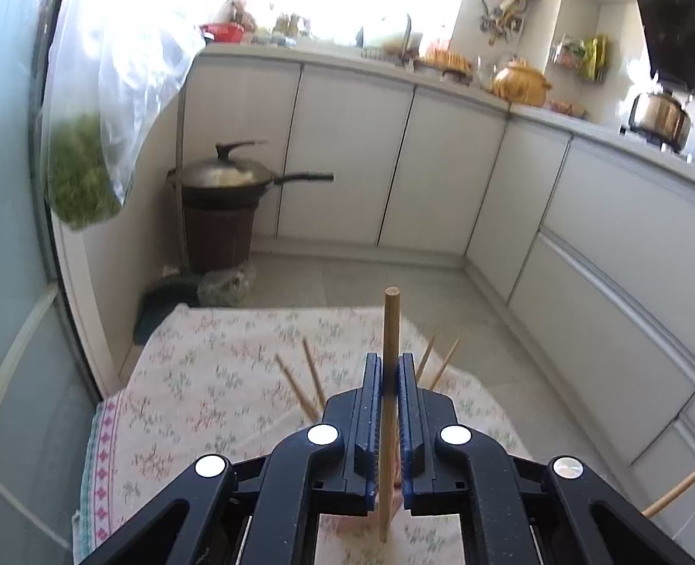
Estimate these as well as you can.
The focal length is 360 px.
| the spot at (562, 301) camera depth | 946 mm |
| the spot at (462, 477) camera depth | 72 mm |
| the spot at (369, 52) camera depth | 1402 mm |
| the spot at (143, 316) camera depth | 934 mm |
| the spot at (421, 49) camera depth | 1518 mm |
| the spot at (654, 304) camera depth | 614 mm |
